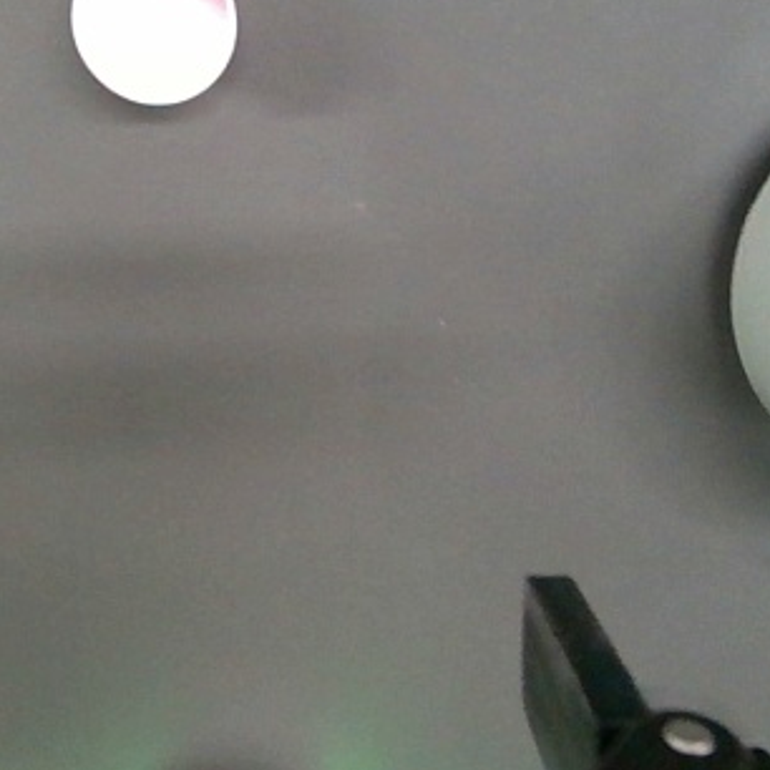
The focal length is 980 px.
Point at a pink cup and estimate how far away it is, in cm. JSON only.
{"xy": [149, 21], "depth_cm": 51.7}
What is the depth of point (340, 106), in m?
0.543
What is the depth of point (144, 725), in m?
0.684
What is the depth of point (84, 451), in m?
0.620
